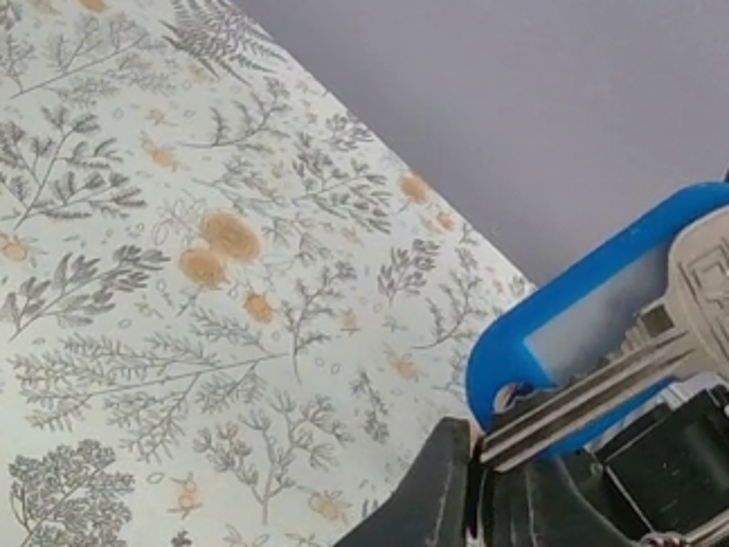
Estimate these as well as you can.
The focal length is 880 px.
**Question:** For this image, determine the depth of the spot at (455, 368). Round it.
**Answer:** 61 cm

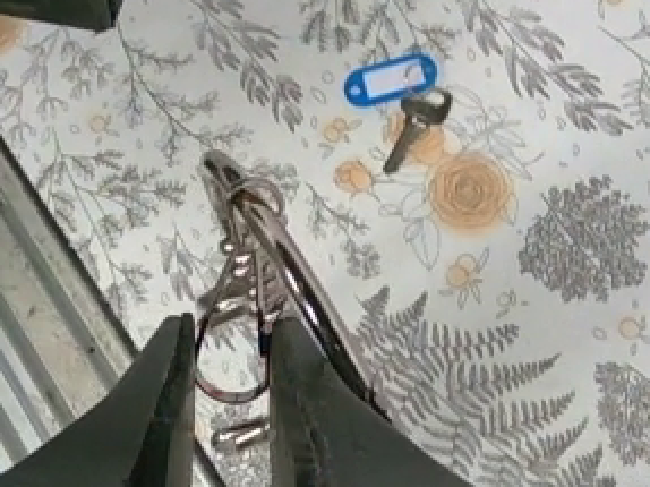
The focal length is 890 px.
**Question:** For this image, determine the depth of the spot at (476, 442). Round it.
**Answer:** 42 cm

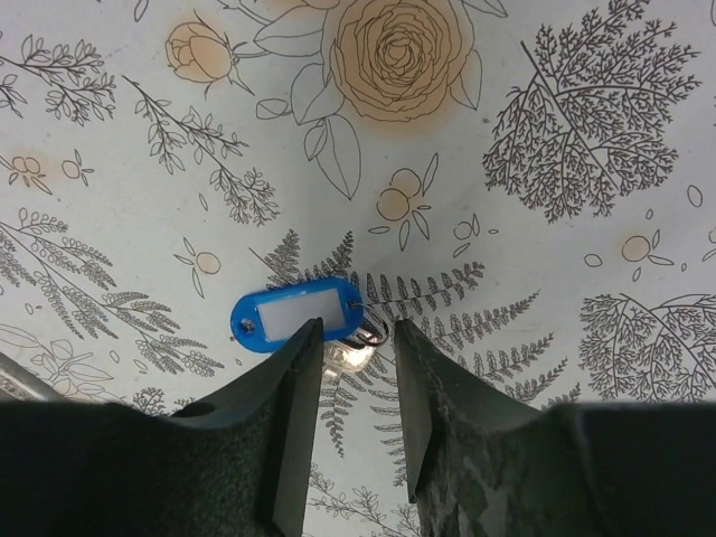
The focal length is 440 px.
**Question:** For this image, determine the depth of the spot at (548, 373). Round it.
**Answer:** 16 cm

